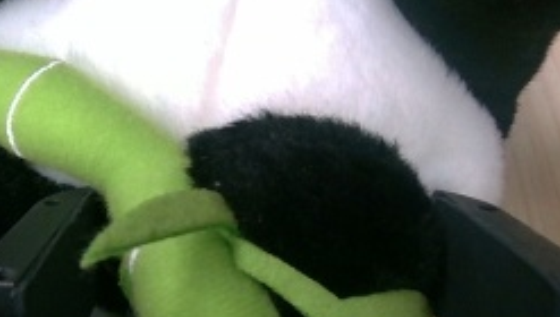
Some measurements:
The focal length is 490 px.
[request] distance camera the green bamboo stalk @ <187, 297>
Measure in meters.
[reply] 0.065 meters
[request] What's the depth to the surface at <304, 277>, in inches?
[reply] 2.8 inches
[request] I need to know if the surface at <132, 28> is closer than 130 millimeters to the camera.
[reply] Yes
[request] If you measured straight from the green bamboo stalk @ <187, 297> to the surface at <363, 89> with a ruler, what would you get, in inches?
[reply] 2.1 inches
